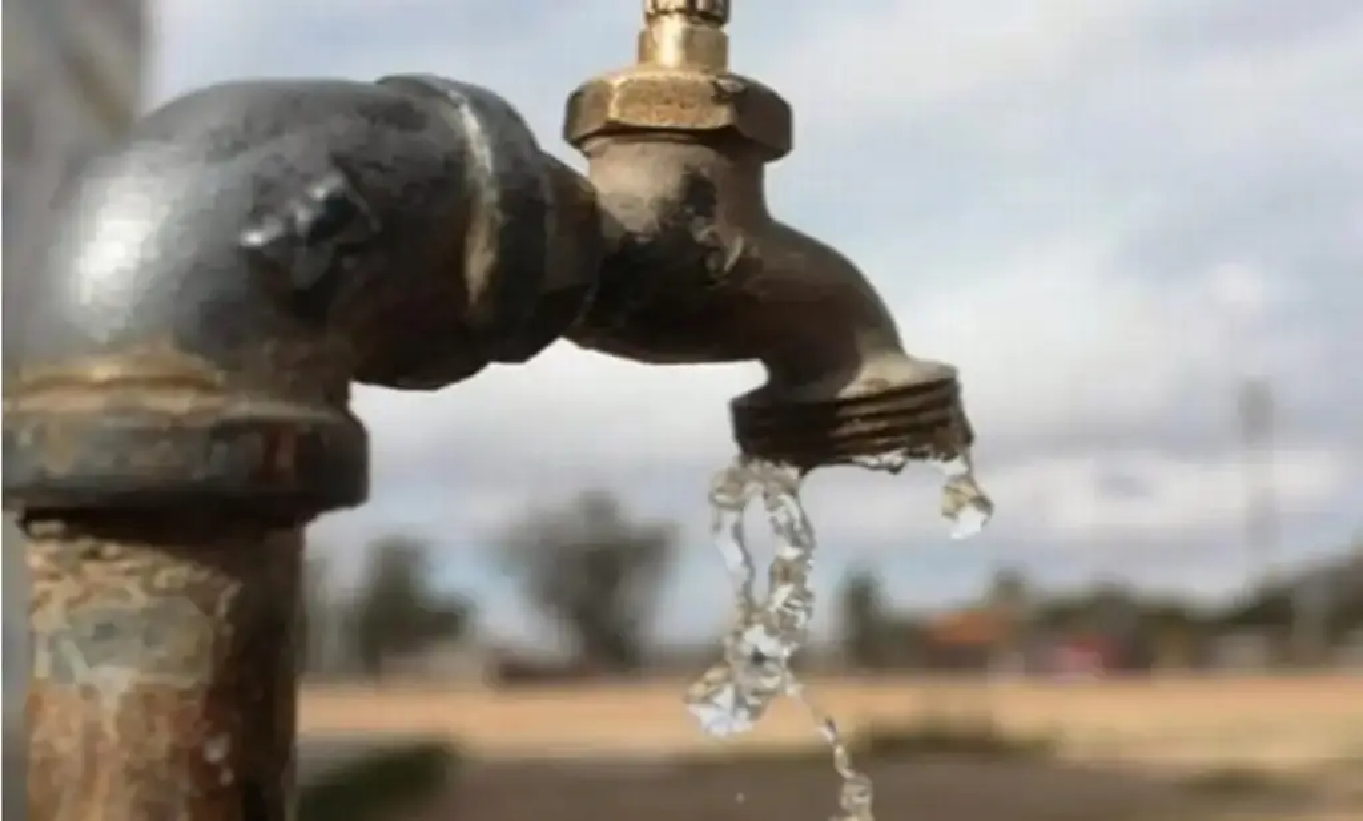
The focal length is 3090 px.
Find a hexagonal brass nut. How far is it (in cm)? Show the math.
Location: (680, 107)
Opposite edges: (569, 101), (789, 112)
Apparent size = √((789 - 569)² + (112 - 101)²) = 220 px
Physical size ≈ 2.5 cm
Distance from the camera = focal length · physical size / apparent size = 3090 · 2.5 / 220 = 35.1 cm
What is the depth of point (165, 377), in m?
0.299
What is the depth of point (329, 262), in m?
0.306
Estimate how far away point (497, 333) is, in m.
0.321
